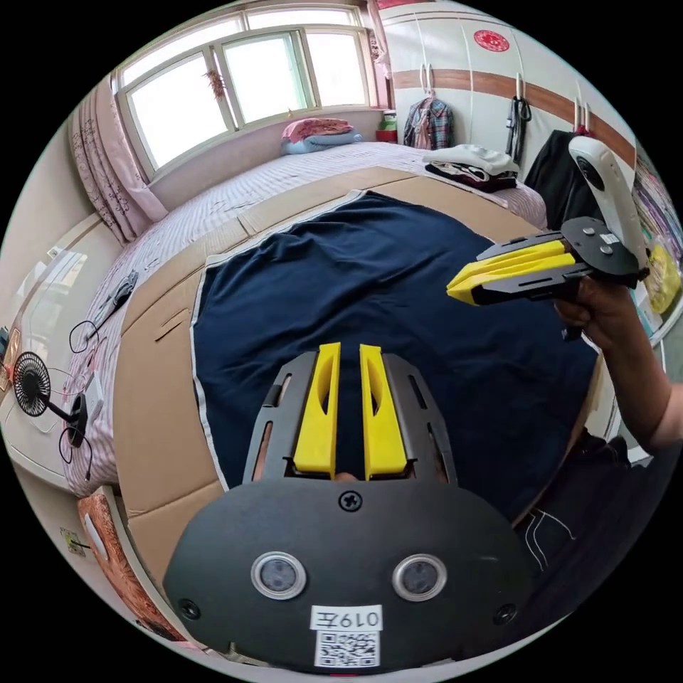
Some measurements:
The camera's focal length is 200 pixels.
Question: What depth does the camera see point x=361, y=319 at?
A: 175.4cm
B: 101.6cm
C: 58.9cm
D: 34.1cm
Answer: D

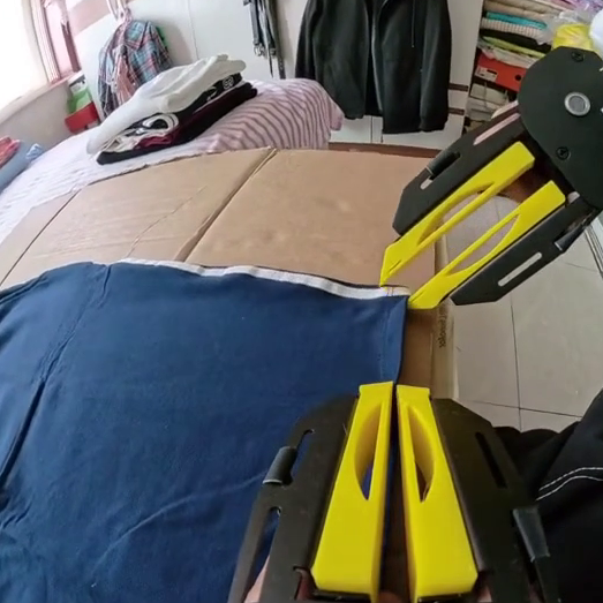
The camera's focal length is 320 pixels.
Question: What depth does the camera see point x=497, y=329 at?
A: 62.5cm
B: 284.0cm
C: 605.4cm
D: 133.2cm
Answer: D

